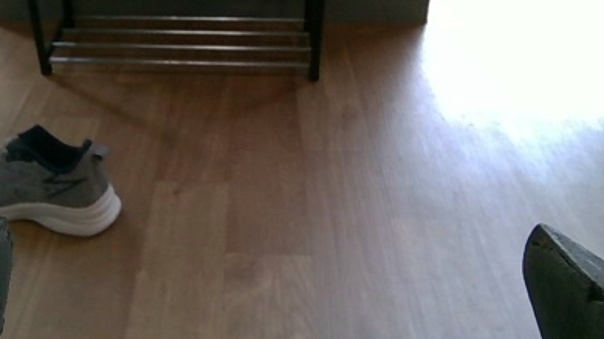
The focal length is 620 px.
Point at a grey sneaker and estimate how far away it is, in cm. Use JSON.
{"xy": [51, 183], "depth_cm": 72.4}
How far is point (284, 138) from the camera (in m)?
0.954
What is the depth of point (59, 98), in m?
1.049
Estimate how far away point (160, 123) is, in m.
0.991
